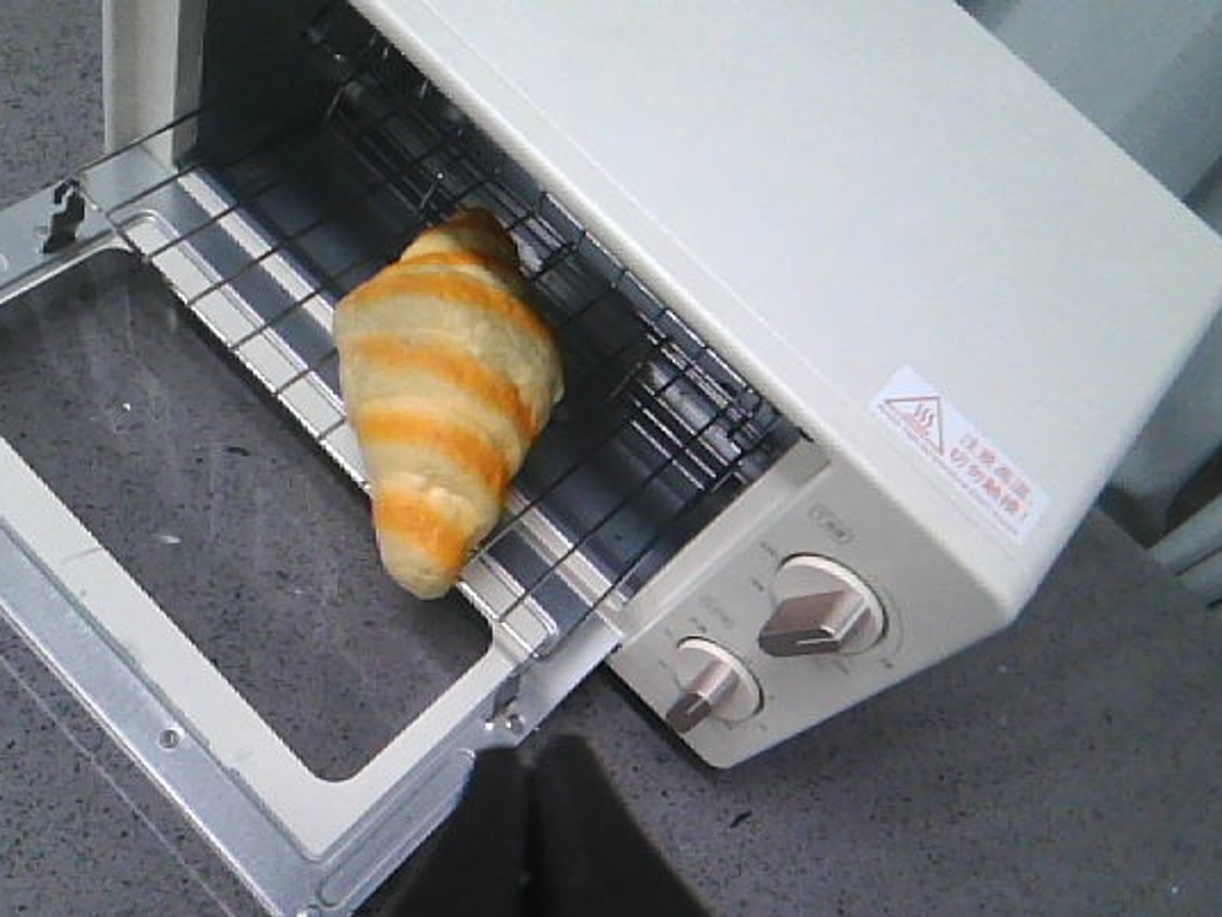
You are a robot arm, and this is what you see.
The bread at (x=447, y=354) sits 37.4 cm from the camera.
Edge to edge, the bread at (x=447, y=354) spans 7.5 cm.
